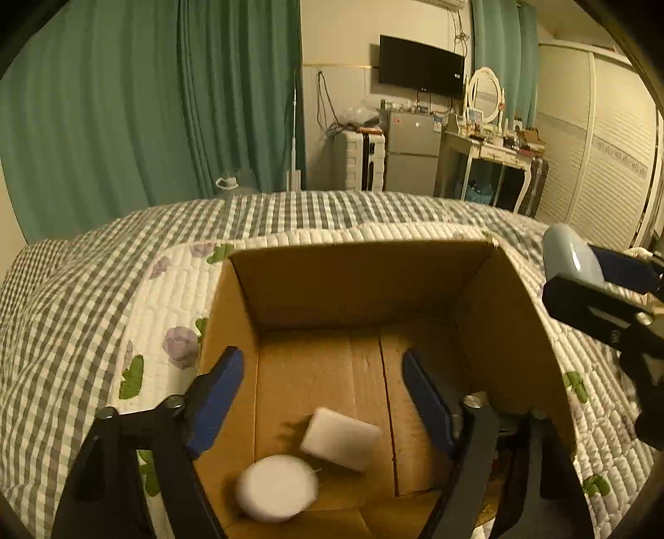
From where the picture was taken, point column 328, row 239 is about 34 cm away.
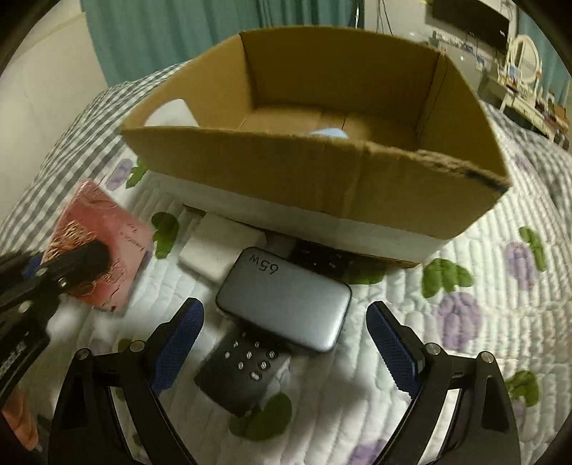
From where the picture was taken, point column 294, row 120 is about 23 cm away.
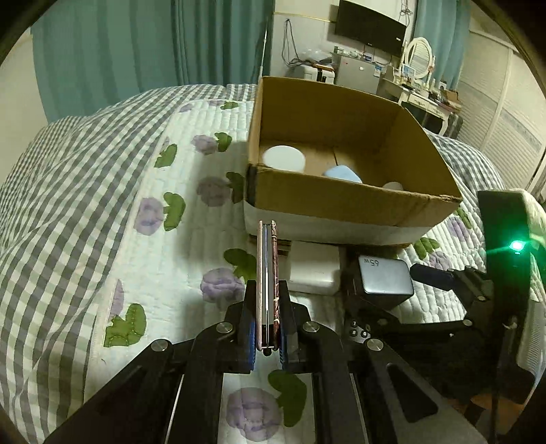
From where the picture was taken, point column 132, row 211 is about 20 cm away.
